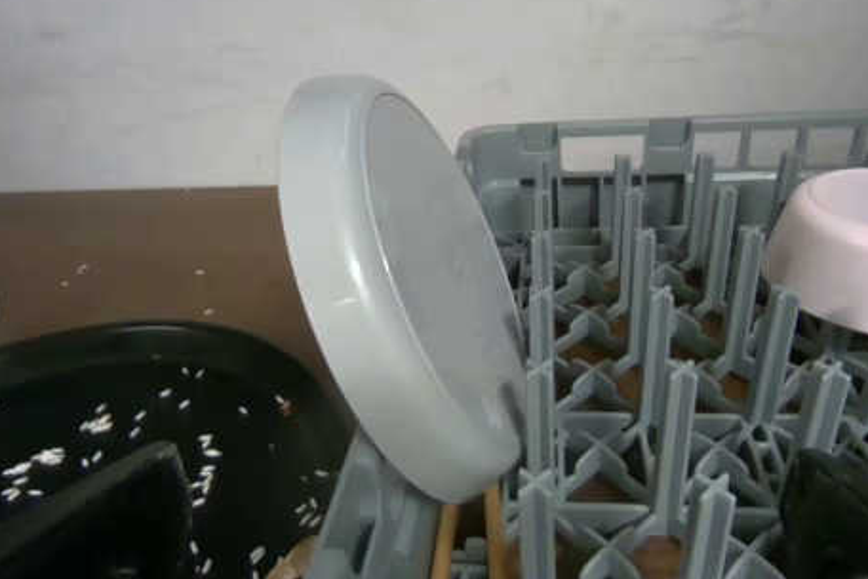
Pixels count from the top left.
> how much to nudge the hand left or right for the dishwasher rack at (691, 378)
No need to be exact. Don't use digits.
right by eight centimetres
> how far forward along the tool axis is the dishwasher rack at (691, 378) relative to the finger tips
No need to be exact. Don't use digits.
twelve centimetres
